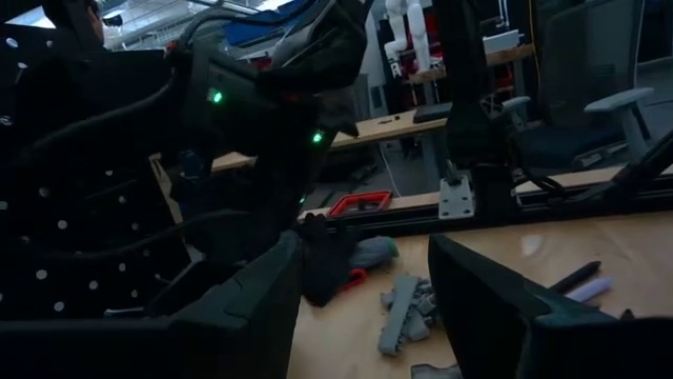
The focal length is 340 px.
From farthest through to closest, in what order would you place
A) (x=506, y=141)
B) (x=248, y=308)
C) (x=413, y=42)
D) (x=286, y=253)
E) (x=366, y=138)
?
(x=413, y=42)
(x=366, y=138)
(x=506, y=141)
(x=286, y=253)
(x=248, y=308)

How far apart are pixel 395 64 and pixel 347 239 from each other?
2.197 meters

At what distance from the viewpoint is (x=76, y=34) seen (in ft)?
1.147

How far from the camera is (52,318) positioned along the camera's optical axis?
0.958ft

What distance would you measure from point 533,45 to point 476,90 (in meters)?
2.264

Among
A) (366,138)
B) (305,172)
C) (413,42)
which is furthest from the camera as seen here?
(413,42)

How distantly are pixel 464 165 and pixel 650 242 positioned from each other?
0.220 m

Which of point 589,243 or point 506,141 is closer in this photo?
point 589,243

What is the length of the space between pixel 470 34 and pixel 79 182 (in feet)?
1.534

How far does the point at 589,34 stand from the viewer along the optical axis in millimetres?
1671

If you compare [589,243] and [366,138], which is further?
[366,138]

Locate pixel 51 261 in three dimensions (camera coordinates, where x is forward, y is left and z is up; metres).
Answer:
(0.298, 0.255, -0.061)

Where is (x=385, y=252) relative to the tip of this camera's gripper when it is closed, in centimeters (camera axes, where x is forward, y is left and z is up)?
(33.9, -5.1, -5.9)

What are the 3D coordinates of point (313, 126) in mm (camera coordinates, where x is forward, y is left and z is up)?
(279, 20, 54)

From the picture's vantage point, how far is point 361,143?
173.7 cm

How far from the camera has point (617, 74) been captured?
5.237 feet

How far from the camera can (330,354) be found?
0.332m

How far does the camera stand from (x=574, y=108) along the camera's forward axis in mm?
1816

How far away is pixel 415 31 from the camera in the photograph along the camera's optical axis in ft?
7.549

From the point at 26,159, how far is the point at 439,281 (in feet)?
1.181

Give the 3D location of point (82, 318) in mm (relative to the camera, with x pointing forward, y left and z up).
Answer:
(314, 239, -117)

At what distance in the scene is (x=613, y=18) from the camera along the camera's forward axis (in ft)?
5.163

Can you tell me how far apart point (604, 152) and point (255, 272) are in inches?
76.42

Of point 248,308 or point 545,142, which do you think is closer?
point 248,308

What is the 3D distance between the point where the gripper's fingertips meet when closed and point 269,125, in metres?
0.178

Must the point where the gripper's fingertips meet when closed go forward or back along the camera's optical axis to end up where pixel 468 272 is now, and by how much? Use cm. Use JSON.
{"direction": "back", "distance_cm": 2.9}

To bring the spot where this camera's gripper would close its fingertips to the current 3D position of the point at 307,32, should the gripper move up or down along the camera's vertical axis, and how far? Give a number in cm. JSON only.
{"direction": "up", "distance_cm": 15.1}
